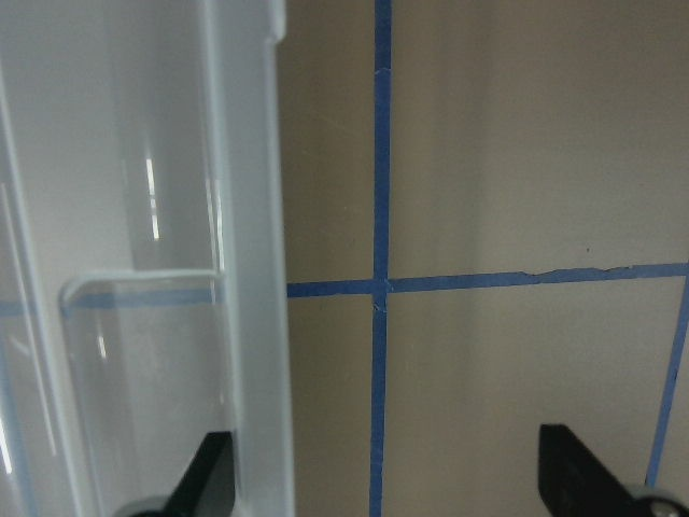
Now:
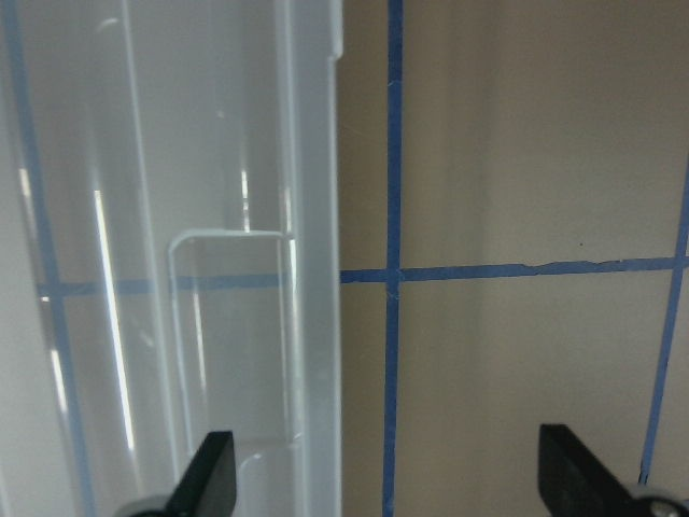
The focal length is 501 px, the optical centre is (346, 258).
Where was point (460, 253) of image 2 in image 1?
[455, 261]
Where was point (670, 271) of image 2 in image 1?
[683, 278]
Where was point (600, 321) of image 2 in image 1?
[606, 332]
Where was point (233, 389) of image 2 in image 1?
[204, 412]
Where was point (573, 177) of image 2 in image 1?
[580, 176]
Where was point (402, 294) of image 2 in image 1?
[389, 307]
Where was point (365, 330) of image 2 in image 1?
[350, 346]
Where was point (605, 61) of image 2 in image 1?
[619, 46]
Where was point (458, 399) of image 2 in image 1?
[451, 417]
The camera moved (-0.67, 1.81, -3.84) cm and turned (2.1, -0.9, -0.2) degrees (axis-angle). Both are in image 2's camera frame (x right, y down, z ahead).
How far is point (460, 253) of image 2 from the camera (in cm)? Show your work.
In image 1: (455, 261)
Lens distortion: small
With the camera's turn undone = (455, 261) rotated by (-2.1, 0.9, 0.2) degrees = (463, 280)
Shift in y = 280 - 253 = 27 px
Pixels from centre = 280 - 258 = 22 px
Depth = (focal length * move down - pixels from centre * move ahead) / shift = (501 * 1.81 - 22 * (-3.84)) / 27 = (906.81 - (-84.48)) / 27 = 991.29 / 27 = 36.7 cm
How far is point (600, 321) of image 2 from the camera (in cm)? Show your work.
In image 1: (606, 332)
Lens distortion: small
With the camera's turn undone = (606, 332) rotated by (-2.1, 0.9, 0.2) degrees = (617, 353)
Shift in y = 353 - 321 = 32 px
Pixels from centre = 353 - 258 = 95 px
Depth = (focal length * move down - pixels from centre * move ahead) / shift = (501 * 1.81 - 95 * (-3.84)) / 32 = (906.81 - (-364.8)) / 32 = 1271.61 / 32 = 39.7 cm
